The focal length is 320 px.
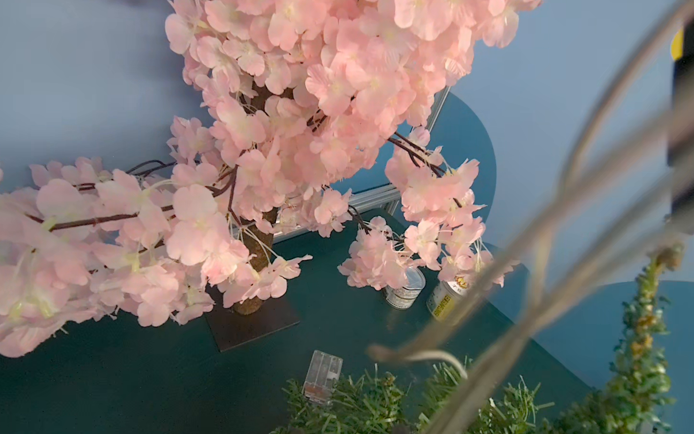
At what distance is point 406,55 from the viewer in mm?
229

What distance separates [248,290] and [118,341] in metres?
0.348

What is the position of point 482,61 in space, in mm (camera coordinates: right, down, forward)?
(290, -307, 724)

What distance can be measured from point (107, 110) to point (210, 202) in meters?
0.287

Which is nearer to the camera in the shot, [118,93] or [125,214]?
[125,214]

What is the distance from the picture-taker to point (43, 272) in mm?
163

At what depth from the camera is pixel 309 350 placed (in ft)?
1.714

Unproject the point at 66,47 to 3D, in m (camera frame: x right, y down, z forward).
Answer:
(-0.271, -0.151, 0.326)

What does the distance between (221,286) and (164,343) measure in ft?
1.025

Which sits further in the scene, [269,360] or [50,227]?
[269,360]

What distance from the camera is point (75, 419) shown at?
361 millimetres

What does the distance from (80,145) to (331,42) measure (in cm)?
32.0

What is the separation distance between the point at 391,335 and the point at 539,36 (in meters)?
0.604

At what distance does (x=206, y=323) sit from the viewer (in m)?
0.500

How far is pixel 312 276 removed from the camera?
643 millimetres

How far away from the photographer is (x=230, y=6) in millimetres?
267

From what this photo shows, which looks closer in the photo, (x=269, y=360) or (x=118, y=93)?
(x=118, y=93)

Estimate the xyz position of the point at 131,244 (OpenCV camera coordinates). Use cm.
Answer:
(-13.0, 1.6, 19.3)

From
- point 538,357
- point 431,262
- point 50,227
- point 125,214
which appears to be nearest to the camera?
point 50,227

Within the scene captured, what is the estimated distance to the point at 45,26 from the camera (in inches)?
12.18

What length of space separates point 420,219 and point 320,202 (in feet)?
0.383

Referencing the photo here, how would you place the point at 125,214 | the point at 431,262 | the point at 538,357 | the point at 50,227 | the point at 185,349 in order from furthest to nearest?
the point at 538,357 > the point at 185,349 > the point at 431,262 > the point at 125,214 > the point at 50,227

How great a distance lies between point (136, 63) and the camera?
369 millimetres
